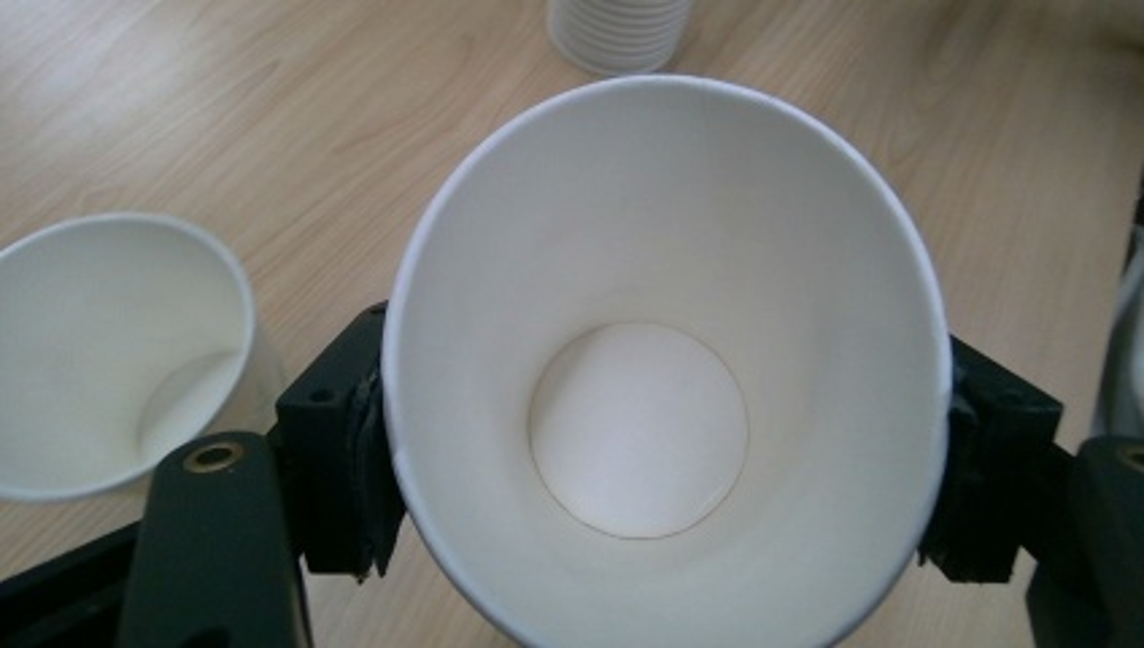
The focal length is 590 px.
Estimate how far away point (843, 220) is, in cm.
8.0
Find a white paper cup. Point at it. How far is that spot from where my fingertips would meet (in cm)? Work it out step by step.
Where the fingertips would meet: at (622, 363), depth ≈ 11.4 cm
White paper cup: at (662, 406), depth ≈ 13.0 cm
Ahead = object depth - fingertip depth = 13.0 - 11.4 = 1.6 cm
Right of the fingertips ≈ 1.0 cm
Down from the fingertips ≈ 1.1 cm
Straight-line distance = √(ahead² + right² + down²) = √(1.6² + 1.0² + 1.1²) = 2.2 cm
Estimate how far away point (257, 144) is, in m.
0.26
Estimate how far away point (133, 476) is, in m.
0.13
